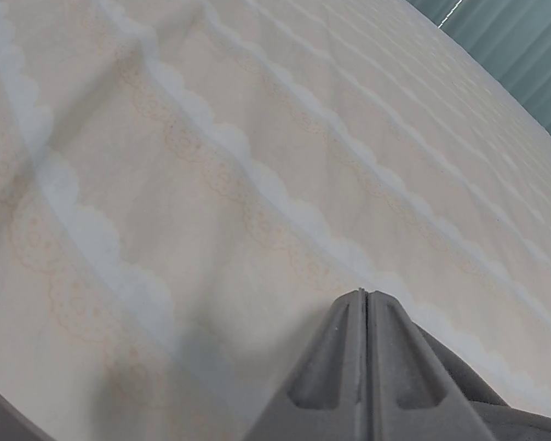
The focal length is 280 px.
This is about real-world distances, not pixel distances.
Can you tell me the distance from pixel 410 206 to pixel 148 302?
15.7 centimetres

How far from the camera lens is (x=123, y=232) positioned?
11.0 centimetres

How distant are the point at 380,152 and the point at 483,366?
158 millimetres

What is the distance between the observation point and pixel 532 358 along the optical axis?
0.143m

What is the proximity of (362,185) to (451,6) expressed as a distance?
1.418 metres

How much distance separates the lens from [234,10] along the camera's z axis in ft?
0.724

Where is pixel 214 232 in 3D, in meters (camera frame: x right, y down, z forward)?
(-0.025, 0.005, 0.123)

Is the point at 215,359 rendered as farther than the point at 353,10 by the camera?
No

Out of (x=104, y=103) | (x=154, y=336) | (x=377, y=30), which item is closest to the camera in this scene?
(x=154, y=336)

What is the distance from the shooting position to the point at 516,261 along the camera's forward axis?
0.632 ft

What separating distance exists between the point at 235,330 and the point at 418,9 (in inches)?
60.80

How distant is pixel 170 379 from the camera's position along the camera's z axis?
93 millimetres

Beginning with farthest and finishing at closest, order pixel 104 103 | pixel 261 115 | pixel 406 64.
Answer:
pixel 406 64 > pixel 261 115 > pixel 104 103

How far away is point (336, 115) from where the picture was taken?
19.6 centimetres

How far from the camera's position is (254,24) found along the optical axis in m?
0.220

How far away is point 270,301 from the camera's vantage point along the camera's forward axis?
118mm

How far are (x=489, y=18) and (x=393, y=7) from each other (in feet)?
2.551

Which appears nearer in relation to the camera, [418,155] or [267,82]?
[267,82]

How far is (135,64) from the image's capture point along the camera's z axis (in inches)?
5.73

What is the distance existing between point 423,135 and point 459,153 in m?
0.053

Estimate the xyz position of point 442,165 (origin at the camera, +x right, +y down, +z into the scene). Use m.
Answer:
(0.147, -0.045, 0.222)

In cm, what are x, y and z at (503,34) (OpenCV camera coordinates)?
(100.8, -82.8, 82.4)

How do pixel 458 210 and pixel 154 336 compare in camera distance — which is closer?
pixel 154 336
